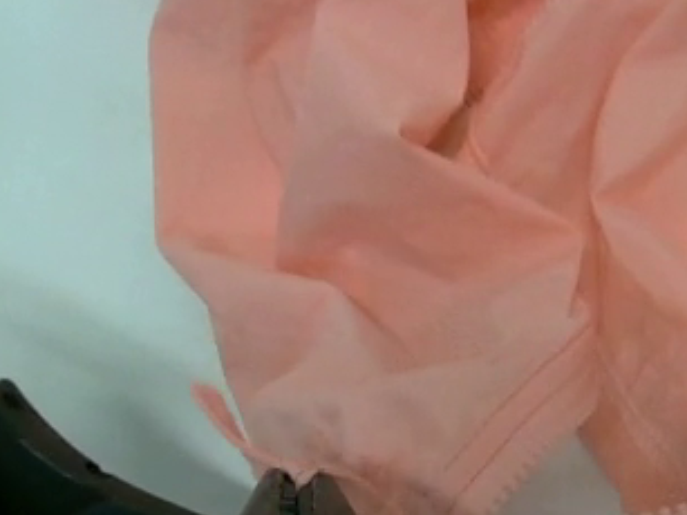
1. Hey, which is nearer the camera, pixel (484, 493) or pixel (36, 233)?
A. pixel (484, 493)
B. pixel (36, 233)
A. pixel (484, 493)
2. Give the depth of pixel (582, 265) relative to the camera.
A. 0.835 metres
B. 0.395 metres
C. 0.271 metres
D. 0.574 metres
C. 0.271 metres
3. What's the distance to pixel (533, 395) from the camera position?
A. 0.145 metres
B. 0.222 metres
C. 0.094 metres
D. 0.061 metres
B. 0.222 metres
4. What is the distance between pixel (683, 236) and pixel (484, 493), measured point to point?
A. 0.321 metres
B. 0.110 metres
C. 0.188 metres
B. 0.110 metres
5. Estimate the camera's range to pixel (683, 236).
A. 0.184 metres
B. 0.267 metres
B. 0.267 metres
